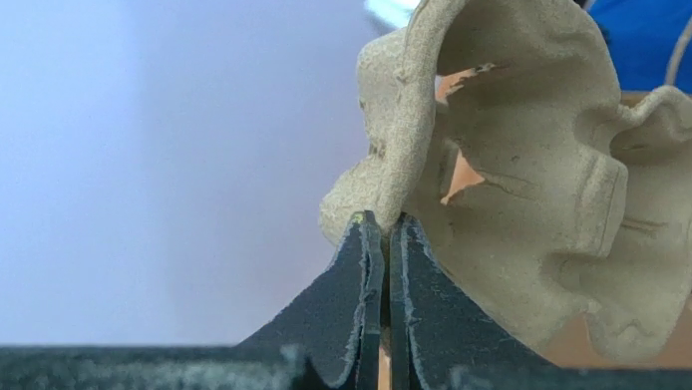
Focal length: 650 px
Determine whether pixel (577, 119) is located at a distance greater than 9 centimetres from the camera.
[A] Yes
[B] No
A
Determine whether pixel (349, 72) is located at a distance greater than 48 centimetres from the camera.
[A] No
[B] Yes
B
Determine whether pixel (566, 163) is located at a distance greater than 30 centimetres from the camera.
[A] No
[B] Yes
A
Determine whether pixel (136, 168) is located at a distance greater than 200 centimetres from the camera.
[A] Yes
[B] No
B
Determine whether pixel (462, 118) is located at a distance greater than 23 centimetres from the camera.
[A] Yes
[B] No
B
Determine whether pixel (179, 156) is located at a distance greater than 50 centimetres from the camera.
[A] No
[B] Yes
B
